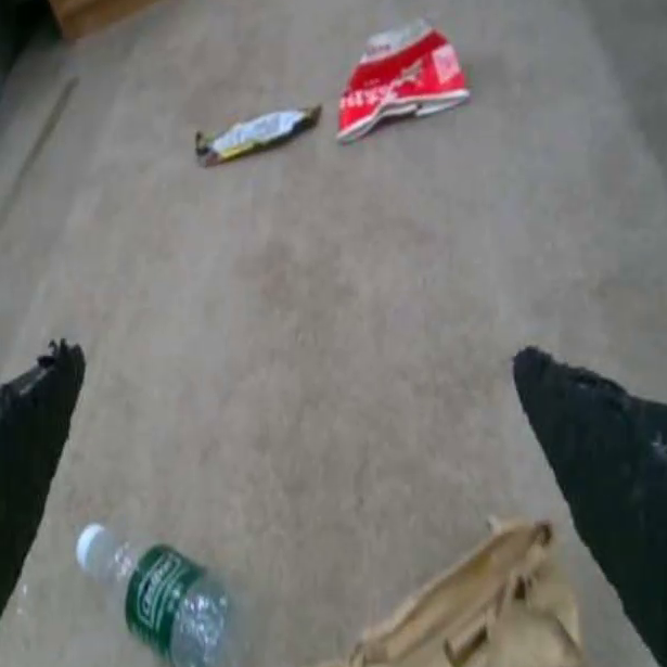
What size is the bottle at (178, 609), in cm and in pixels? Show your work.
Actual size ≈ 16.7 cm
Endpoints: (88, 525), (237, 664)
Size in pixels = √((237 − 88)² + (664 − 525)²) = 204 px
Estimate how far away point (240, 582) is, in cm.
43.9
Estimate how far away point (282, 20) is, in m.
0.994
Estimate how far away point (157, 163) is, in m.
0.874
